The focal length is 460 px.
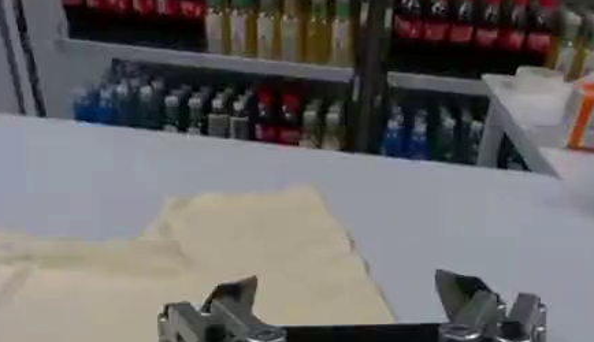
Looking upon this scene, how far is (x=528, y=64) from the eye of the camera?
123.8cm

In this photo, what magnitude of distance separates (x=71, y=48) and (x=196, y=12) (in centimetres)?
40.4

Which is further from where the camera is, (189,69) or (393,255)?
(189,69)

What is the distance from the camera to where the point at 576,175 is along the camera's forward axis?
1.896ft

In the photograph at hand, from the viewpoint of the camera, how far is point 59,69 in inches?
70.37

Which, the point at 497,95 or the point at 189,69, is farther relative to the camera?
the point at 189,69

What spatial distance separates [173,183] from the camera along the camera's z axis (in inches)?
20.06

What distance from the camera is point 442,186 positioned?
530mm

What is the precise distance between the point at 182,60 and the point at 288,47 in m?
0.31

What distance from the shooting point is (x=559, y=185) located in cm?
54.9

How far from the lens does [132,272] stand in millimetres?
375

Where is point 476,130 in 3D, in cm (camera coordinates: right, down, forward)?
(53.3, -11.9, 130.4)

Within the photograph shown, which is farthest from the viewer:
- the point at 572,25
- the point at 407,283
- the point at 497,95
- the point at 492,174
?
the point at 572,25

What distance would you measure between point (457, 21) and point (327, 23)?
14.10 inches

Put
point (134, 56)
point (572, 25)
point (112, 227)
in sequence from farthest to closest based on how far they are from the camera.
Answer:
point (134, 56) > point (572, 25) > point (112, 227)

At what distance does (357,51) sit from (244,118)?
39.5cm

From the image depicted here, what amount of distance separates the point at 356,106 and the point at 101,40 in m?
0.77

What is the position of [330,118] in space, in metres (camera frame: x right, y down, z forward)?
(0.104, -0.159, 1.386)

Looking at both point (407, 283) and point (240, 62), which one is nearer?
point (407, 283)

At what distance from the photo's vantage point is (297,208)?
1.547ft

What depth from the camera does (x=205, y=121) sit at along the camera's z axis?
146.1cm

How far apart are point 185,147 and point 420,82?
85.3 centimetres

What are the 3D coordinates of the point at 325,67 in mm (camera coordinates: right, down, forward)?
(82, -292, 1299)
